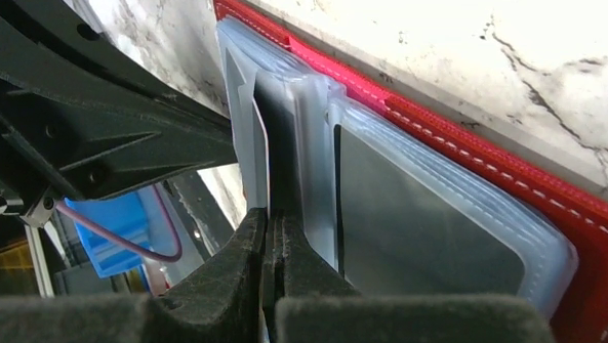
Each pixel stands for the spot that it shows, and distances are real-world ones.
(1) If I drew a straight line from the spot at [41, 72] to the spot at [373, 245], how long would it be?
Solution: 13.4 cm
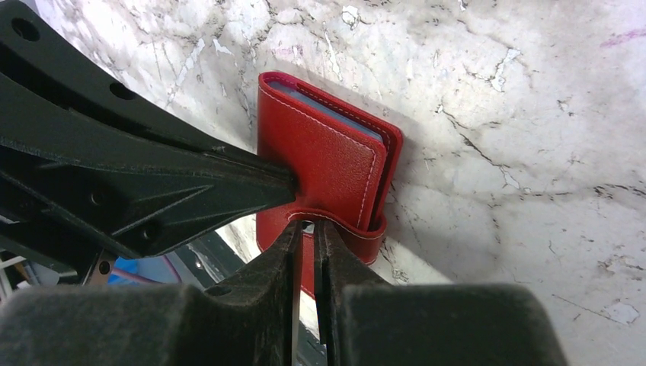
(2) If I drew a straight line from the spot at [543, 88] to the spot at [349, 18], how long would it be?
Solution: 7.1 cm
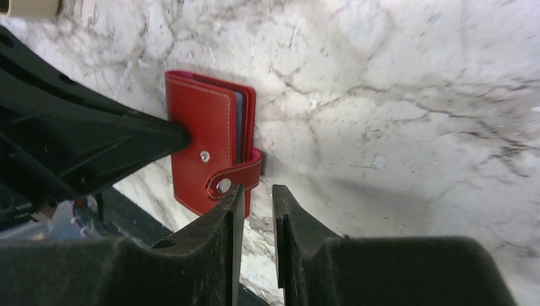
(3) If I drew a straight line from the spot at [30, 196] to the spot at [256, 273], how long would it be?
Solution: 16.9 cm
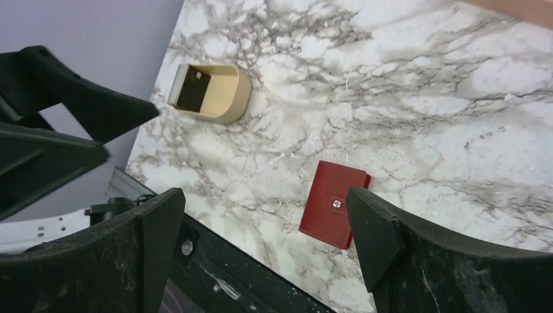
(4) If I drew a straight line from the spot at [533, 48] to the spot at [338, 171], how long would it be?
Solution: 25.0 cm
